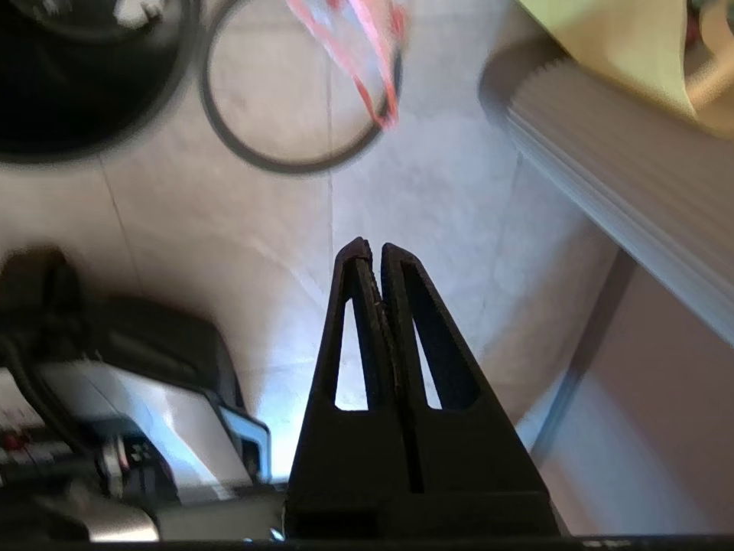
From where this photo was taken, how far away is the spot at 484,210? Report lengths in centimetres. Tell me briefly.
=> Somewhere near 83.9 cm.
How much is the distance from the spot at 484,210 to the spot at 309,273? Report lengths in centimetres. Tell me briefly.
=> Approximately 31.2 cm.
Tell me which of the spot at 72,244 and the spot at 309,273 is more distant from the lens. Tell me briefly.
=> The spot at 309,273 is the more distant one.
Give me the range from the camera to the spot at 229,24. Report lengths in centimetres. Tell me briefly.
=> It's about 56.7 cm away.
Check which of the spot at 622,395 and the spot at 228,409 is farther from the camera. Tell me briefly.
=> The spot at 622,395 is further.
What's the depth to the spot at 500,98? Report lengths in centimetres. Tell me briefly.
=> The spot at 500,98 sits about 64.1 cm away.
